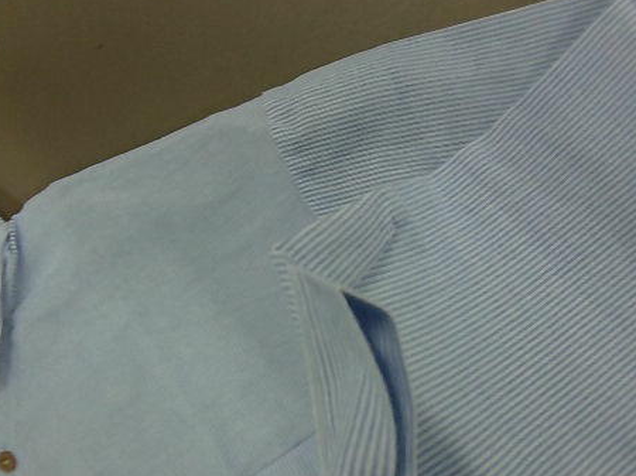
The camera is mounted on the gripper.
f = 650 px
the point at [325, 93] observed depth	32.4 centimeters
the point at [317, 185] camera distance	32.5 centimeters
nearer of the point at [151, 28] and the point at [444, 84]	The point at [444, 84]
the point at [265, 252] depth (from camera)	33.5 centimeters
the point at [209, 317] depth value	34.6 centimeters
